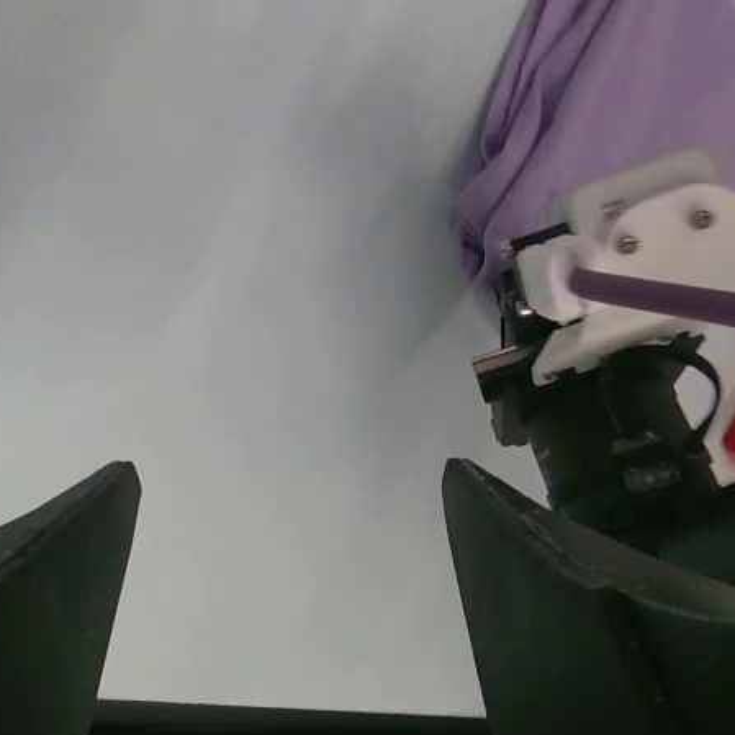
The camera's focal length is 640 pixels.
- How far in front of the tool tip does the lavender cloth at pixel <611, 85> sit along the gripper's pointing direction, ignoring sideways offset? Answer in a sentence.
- The remaining forward travel before the fingers are even with the lavender cloth at pixel <611, 85> is 240 mm.
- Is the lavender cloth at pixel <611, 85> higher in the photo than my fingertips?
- Yes.
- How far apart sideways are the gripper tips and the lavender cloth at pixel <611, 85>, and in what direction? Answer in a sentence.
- The left/right displacement of the lavender cloth at pixel <611, 85> relative to the tool tip is 162 mm to the right.
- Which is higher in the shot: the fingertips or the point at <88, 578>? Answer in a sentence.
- The fingertips are higher in the shot.
